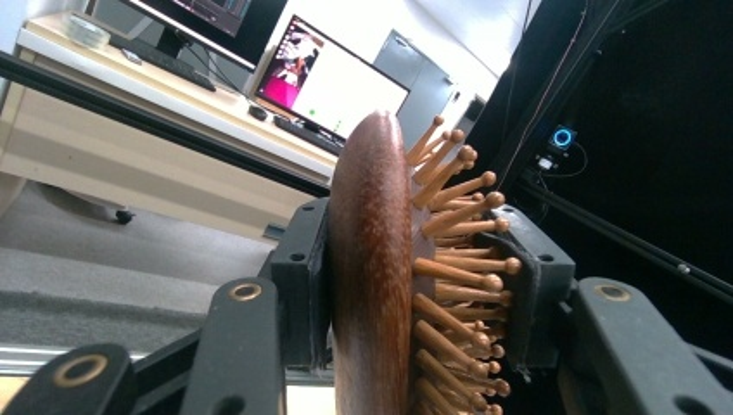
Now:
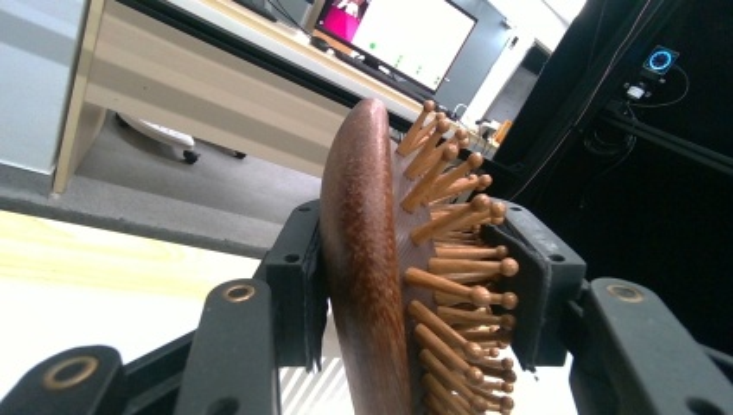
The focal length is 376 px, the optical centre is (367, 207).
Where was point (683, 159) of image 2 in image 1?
[586, 226]
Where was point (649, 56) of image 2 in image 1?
[553, 133]
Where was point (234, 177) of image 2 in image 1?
[171, 236]
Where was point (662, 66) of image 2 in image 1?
[565, 142]
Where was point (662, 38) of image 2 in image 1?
[563, 119]
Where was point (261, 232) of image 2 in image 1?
[197, 296]
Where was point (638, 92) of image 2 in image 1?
[547, 164]
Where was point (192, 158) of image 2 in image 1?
[126, 218]
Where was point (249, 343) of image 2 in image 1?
on the gripper
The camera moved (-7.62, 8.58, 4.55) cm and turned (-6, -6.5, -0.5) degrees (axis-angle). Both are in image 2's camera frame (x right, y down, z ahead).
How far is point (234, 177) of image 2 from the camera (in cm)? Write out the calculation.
Match in image 1: (171, 236)
Lens distortion: small
Corrected for the turn = (171, 236) rotated by (6, 6.5, 0.5) degrees = (223, 195)
Shift in y = 195 − 177 = 18 px
Pixels from centre = 195 − 207 = -12 px
Depth = (focal length × move down − pixels from centre × move ahead) ÷ shift = (376 × 8.58 − (-12) × 4.55) ÷ 18 = (3226.08 − (-54.6)) ÷ 18 = 3280.68 ÷ 18 = 182.3 cm
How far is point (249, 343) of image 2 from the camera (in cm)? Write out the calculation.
Match in image 1: it moves with the camera, so can't triangulate
Depth ≈ 5.8 cm
